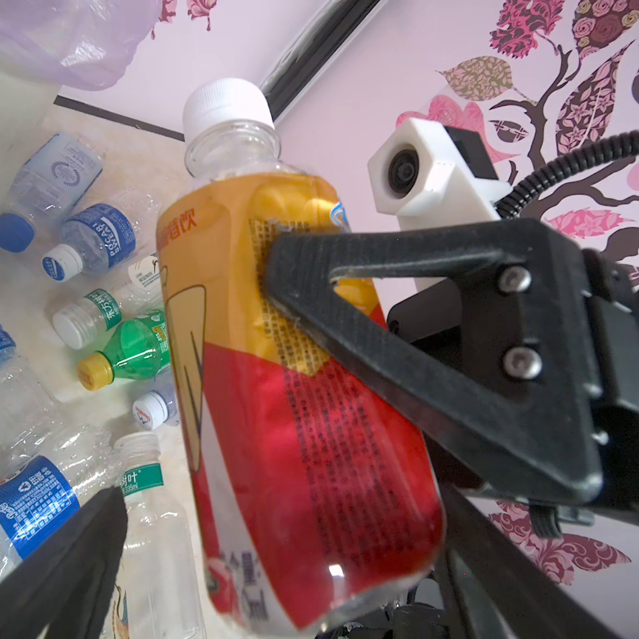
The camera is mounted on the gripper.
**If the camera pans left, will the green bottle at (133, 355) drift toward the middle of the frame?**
yes

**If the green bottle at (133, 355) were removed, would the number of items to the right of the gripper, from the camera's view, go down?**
no

